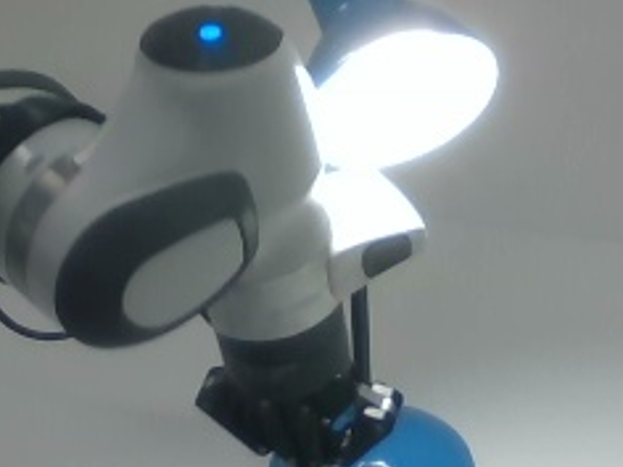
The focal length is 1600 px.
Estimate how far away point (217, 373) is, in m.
0.97
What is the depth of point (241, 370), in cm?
90.1
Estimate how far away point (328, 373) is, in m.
0.91
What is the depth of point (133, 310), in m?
0.76
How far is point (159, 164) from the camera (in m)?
0.76
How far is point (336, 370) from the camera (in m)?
0.91
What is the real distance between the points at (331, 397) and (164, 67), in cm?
25.8
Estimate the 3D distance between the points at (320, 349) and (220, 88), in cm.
19.6
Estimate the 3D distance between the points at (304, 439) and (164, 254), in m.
0.24
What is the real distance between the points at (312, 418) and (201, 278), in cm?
19.2
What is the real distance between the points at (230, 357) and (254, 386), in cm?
2.2
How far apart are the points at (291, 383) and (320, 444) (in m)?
0.08
